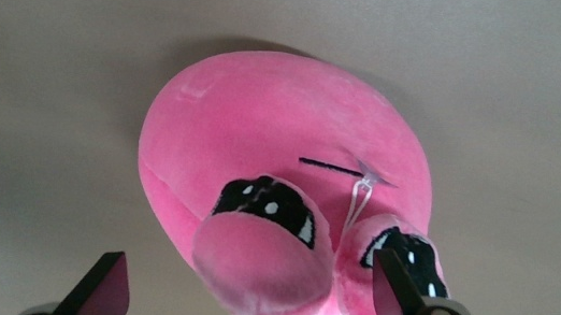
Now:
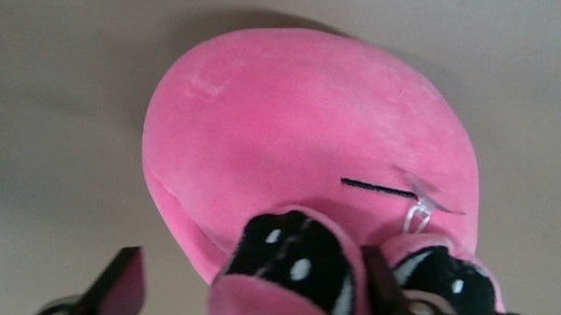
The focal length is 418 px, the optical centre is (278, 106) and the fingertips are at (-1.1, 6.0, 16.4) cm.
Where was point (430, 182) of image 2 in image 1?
[376, 166]
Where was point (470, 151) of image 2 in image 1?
[419, 152]
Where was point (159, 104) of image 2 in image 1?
[154, 110]
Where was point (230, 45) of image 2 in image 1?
[214, 62]
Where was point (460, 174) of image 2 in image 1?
[407, 166]
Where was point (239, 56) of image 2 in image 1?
[220, 68]
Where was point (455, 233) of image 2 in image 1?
[399, 209]
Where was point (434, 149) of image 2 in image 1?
[381, 143]
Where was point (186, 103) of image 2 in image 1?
[176, 105]
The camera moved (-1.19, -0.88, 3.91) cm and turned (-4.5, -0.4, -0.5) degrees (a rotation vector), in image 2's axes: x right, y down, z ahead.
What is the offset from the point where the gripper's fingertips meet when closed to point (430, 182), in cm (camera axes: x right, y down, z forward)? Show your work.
Same point in image 1: (376, 166)
Lens distortion: small
With the camera's turn undone = (376, 166) rotated by (4.5, 0.4, 0.5) degrees = (378, 134)
Parallax in x = 378 - 430 = -52 px
Pixels from centre = 378 - 278 = 100 px
Depth = (focal length * move right - pixels from centre * move ahead) / parallax = (418 * (-1.19) - 100 * 3.91) / (-52) = (-497.42 - 391) / (-52) = -888.42 / (-52) = 17.1 cm
Right of the camera = (x - centre x) * depth / focal length = (430 - 278) * 17.1 / 418 = 6.2 cm
Down from the camera = (y - centre y) * depth / focal length = (182 - 106) * 17.1 / 418 = 3.1 cm
Offset = (right, down, depth) - fingertips = (6.2, 3.1, 17.1) - (-1.1, 6.0, 16.4) = (7.3, -2.9, 0.7) cm
Between the fingers? no
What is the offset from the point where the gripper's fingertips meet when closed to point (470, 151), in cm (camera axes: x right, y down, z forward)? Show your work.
Same point in image 1: (419, 152)
Lens distortion: small
With the camera's turn undone = (419, 152) rotated by (4.5, 0.4, 0.5) degrees = (421, 120)
Parallax in x = 421 - 470 = -49 px
Pixels from centre = 421 - 278 = 143 px
Depth = (focal length * move right - pixels from centre * move ahead) / parallax = (418 * (-1.19) - 143 * 3.91) / (-49) = (-497.42 - 559.13) / (-49) = -1056.55 / (-49) = 21.6 cm
Right of the camera = (x - centre x) * depth / focal length = (470 - 278) * 21.6 / 418 = 9.9 cm
Down from the camera = (y - centre y) * depth / focal length = (151 - 106) * 21.6 / 418 = 2.3 cm
Offset = (right, down, depth) - fingertips = (9.9, 2.3, 21.6) - (-1.1, 6.0, 16.4) = (11.0, -3.7, 5.2) cm
Between the fingers? no
